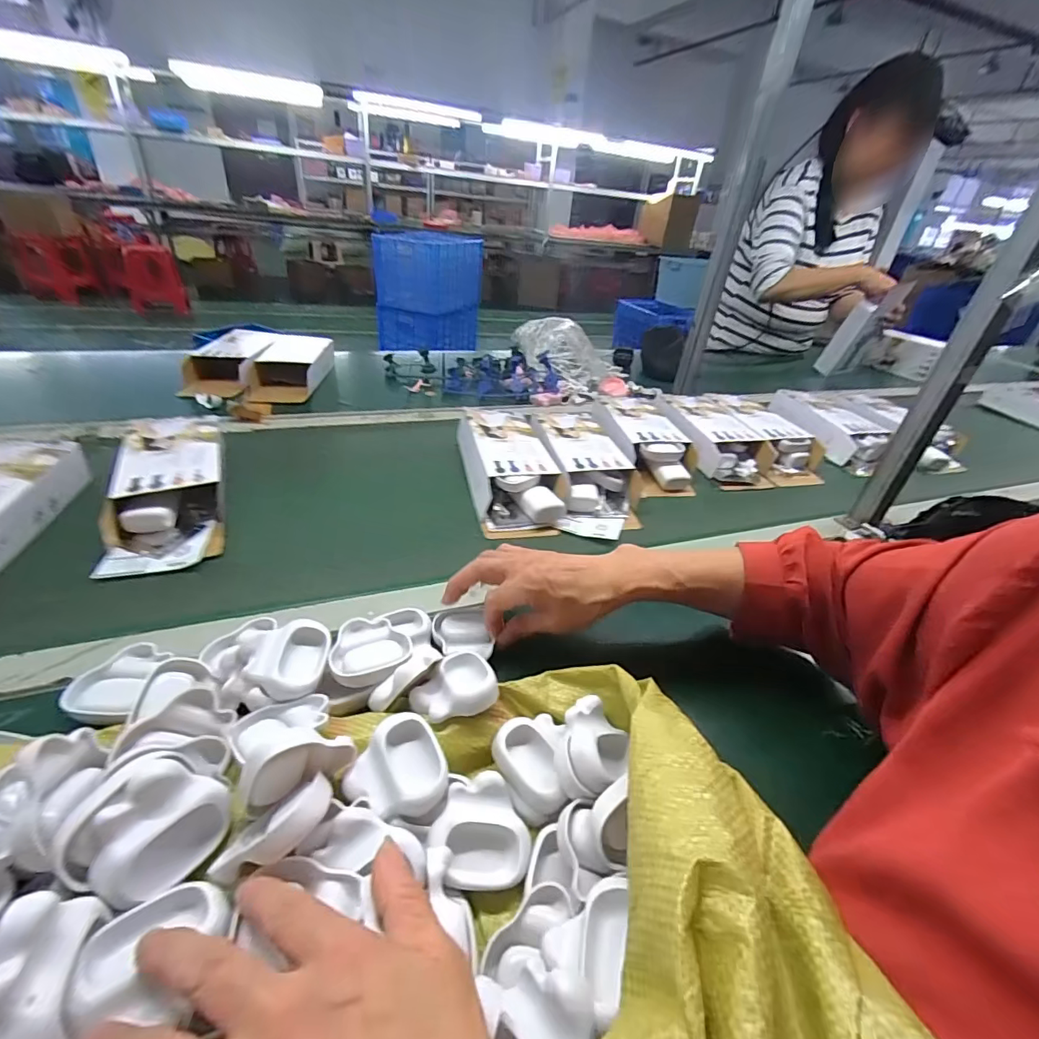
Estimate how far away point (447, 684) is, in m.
0.35
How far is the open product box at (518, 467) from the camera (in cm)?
65.7
